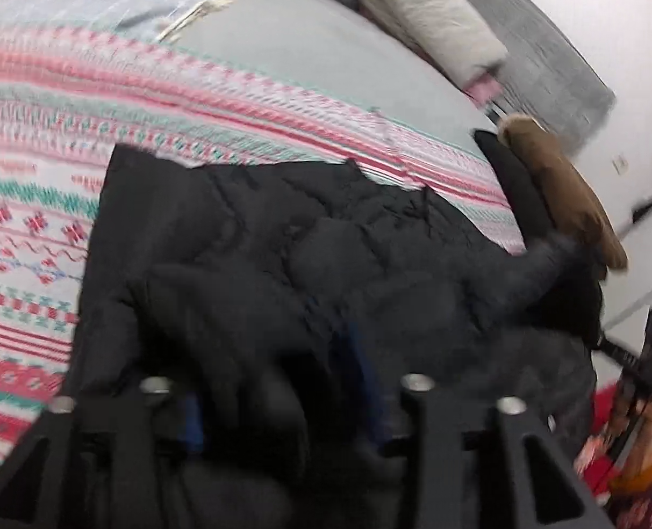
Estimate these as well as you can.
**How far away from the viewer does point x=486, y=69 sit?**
116.3 cm

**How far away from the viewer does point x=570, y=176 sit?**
52.6 cm

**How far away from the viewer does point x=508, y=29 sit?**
127.8 cm

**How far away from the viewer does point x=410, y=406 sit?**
7.2 cm

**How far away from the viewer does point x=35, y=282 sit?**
12.5 cm

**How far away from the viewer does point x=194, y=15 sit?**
39.6 cm

